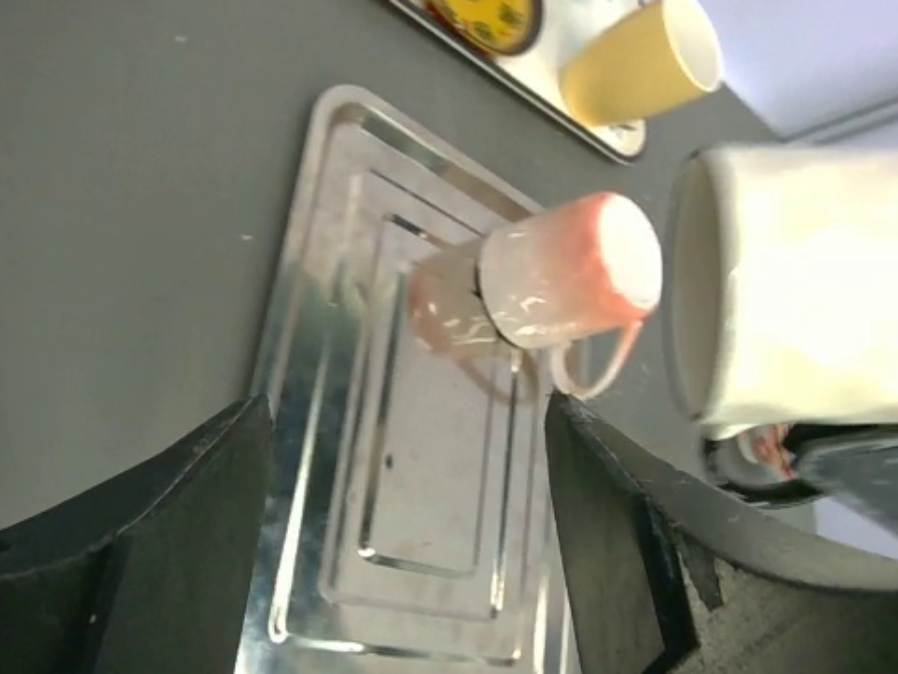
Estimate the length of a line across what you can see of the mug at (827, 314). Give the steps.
True span ≈ 8.0 cm
Endpoints: (827, 150), (827, 422)
Span in the image = 422 - 150 = 272 px
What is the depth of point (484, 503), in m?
0.445
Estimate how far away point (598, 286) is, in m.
0.430
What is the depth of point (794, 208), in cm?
19.6
